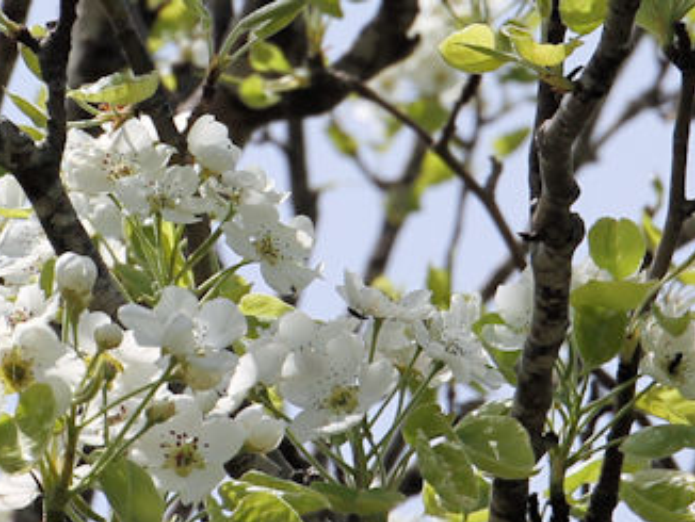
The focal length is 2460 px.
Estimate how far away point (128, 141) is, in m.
0.634
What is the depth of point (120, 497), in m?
0.564
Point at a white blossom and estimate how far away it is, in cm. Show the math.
Pixel: (190, 333)
Endpoints: (126, 305), (235, 356)
Size in pixels = √((235 - 126)² + (356 - 305)²) = 120 px
Actual size ≈ 2.8 cm
Distance from the camera = focal length × actual size / size in pixels = 2460 × 2.8 / 120 = 57.4 cm
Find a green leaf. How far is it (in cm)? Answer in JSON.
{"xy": [676, 442], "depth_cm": 64.8}
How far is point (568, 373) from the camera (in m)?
0.681
